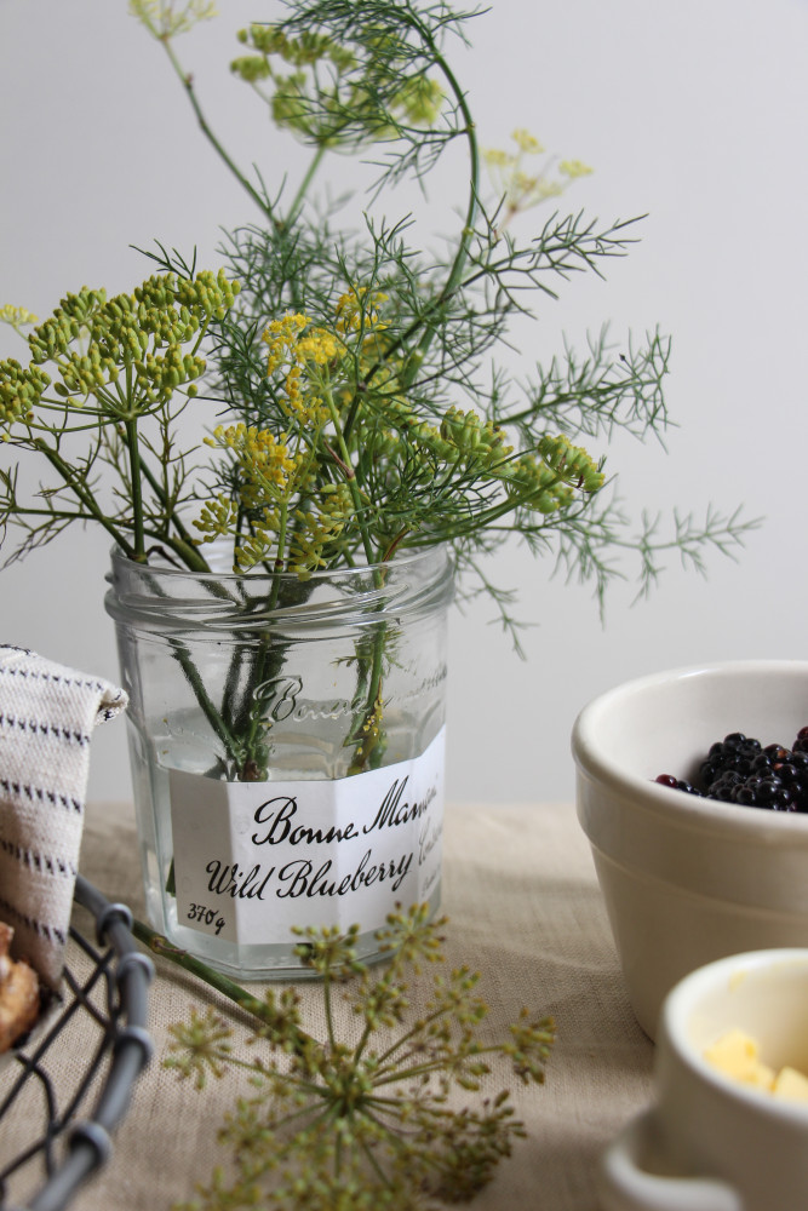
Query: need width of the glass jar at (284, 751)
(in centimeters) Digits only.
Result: 7.6
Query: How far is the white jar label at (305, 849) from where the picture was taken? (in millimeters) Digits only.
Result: 417
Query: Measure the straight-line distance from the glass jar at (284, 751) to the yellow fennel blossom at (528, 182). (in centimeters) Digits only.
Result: 15.8
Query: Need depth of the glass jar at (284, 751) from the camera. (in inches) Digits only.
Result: 16.6
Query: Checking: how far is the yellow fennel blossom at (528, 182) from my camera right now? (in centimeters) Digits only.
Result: 43.7
